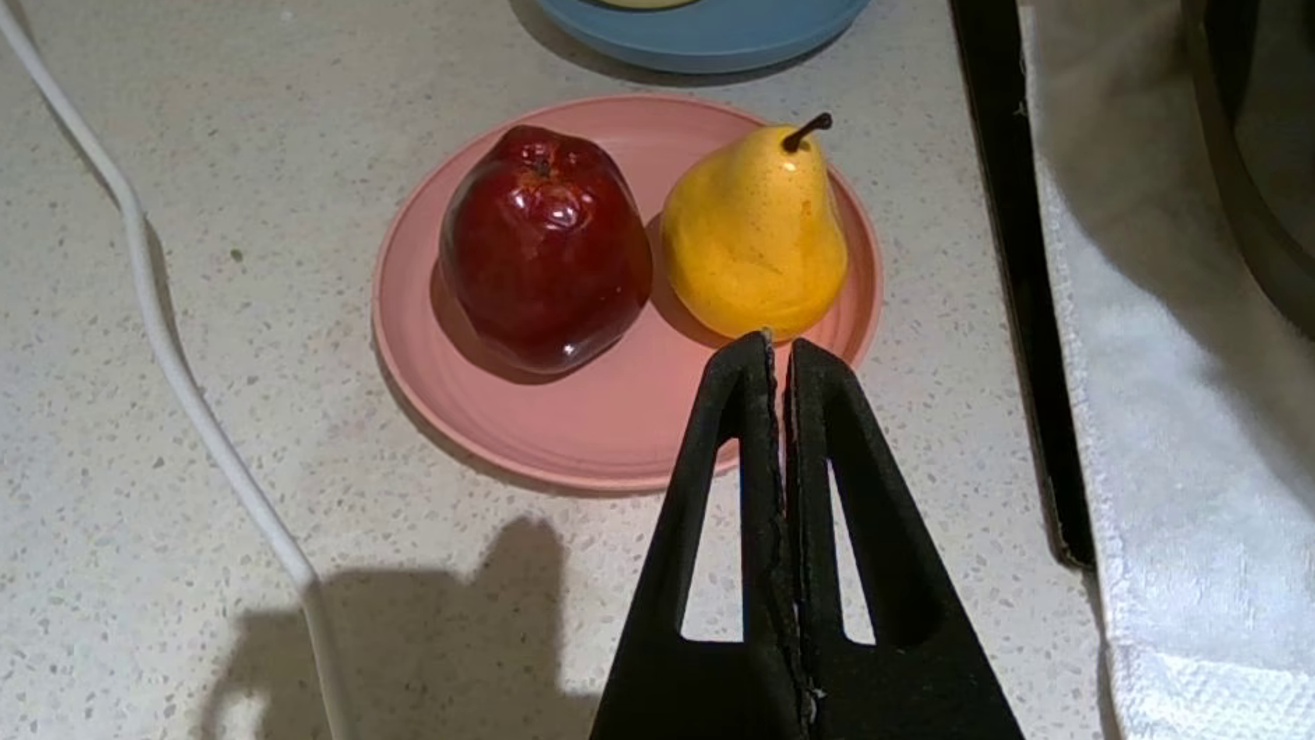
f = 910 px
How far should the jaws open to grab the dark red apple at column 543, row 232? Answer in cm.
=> I'd put it at 6.6 cm.
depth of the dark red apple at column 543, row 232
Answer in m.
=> Its depth is about 0.278 m.
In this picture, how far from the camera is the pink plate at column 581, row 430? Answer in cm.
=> The depth is 32.3 cm.
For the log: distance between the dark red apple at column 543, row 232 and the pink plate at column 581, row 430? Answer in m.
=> That's roughly 0.077 m.
